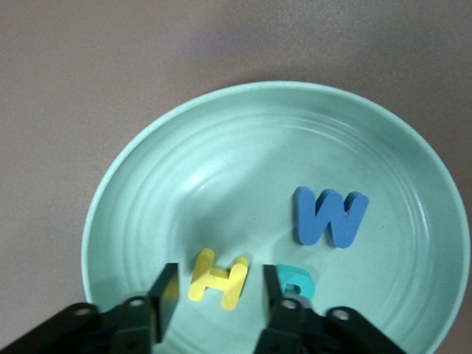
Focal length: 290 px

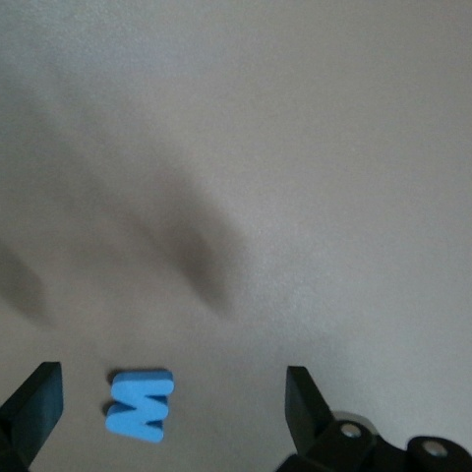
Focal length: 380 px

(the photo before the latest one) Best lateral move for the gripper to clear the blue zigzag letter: left.
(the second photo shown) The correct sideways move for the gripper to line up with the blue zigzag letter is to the left.
